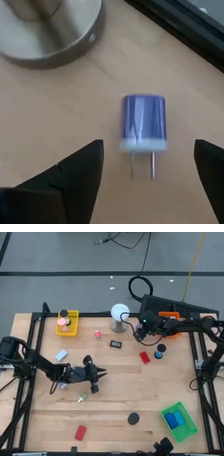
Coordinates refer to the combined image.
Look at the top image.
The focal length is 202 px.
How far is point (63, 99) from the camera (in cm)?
15.3
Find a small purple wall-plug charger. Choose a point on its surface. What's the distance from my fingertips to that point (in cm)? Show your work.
Where the fingertips would meet: pixel (148, 147), depth: about 10.9 cm
Small purple wall-plug charger: pixel (144, 123), depth: about 12.2 cm
Forward = object depth - fingertip depth = 12.2 - 10.9 = 1.3 cm
Right of the fingertips: about -0.1 cm
Down from the fingertips: about -1.2 cm
Distance = sqrt(forward^2 + right^2 + down^2) = sqrt(1.3^2 + (-0.1)^2 + (-1.2)^2) = 1.8 cm
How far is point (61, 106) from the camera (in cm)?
15.1
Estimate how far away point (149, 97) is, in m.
0.128
